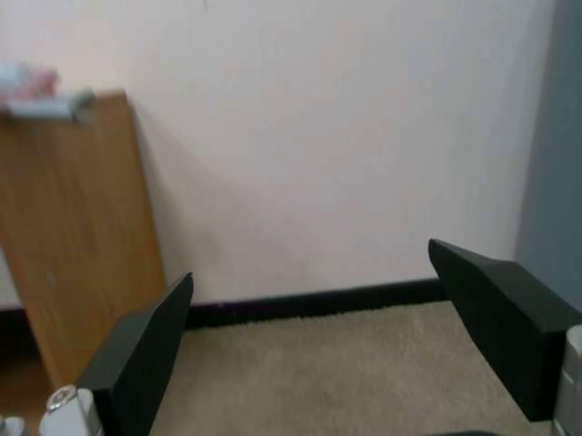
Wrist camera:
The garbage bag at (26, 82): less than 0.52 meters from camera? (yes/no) Yes
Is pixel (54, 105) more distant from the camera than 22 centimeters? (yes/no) Yes
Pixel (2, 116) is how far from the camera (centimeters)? 31.5 centimeters from the camera.
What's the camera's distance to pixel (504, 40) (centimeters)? 55.8 centimeters.
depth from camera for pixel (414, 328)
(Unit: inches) Roughly 26.3 inches from the viewpoint.
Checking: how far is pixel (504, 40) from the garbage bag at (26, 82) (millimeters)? Around 764 millimeters, point to point.
